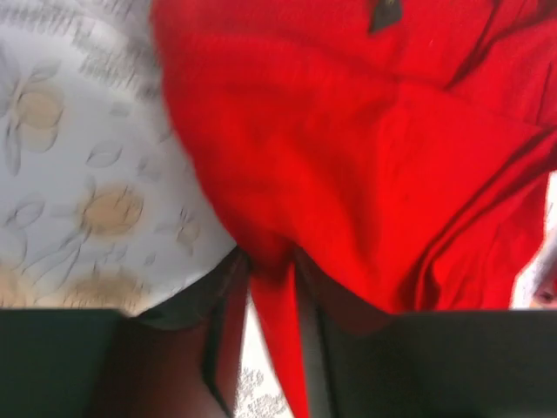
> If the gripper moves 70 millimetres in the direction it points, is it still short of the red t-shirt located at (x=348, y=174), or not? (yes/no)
no
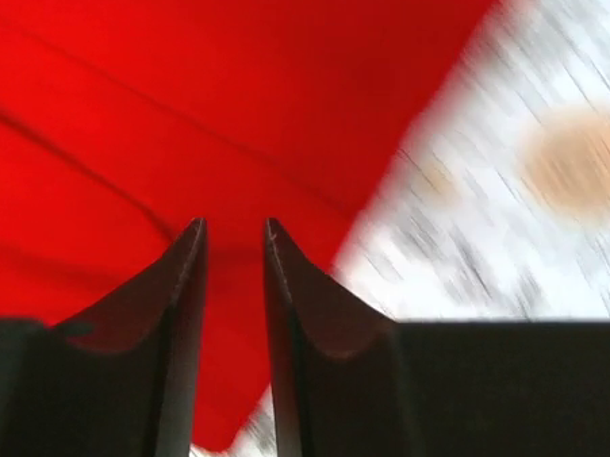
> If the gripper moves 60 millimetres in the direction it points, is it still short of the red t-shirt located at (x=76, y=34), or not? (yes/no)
yes
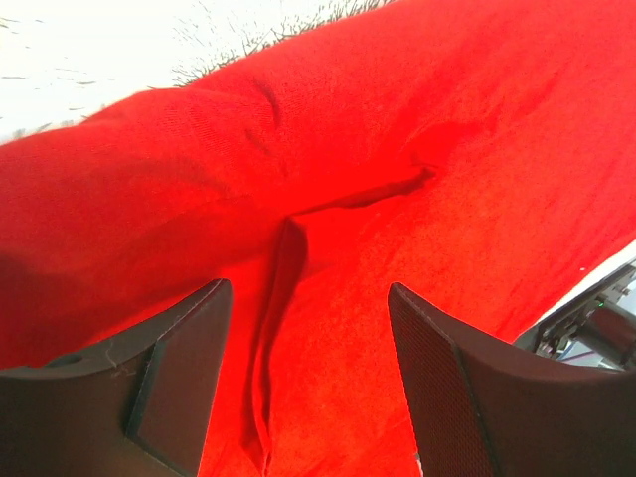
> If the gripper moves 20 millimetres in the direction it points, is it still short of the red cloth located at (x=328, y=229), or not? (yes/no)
yes
